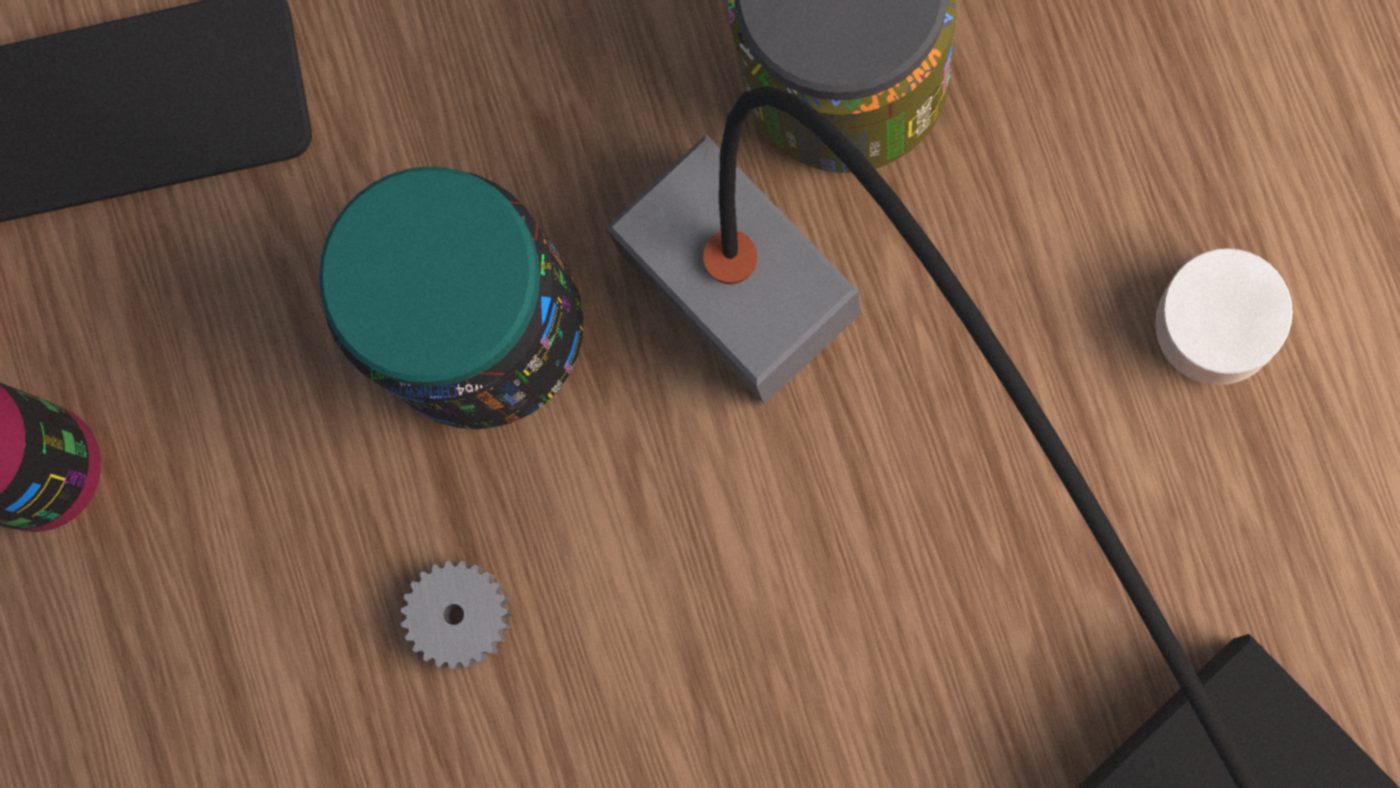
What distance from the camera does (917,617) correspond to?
0.95 m

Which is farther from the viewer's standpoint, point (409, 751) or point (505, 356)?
point (409, 751)

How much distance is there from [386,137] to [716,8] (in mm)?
146

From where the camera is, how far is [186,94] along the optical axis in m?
0.99

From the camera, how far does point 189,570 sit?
0.97m

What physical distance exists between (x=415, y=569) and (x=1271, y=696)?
336 millimetres

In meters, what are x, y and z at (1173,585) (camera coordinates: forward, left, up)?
(0.942, -0.185, -0.075)

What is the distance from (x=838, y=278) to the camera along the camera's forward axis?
0.91 metres

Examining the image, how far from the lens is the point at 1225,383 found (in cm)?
94.8

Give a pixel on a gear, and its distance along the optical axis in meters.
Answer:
(438, 606), 0.951 meters

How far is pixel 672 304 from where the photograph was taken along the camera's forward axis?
0.95m

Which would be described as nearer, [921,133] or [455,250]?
[455,250]

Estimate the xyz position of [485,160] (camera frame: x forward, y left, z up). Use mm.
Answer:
(988, 88, 96)

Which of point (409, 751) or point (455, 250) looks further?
point (409, 751)

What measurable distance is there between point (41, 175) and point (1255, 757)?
0.54 meters

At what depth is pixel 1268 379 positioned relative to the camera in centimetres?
95.0

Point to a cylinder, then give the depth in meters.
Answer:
(1223, 316), 0.924 meters

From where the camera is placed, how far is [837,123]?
0.89 meters

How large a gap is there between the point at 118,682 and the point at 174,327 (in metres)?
0.15
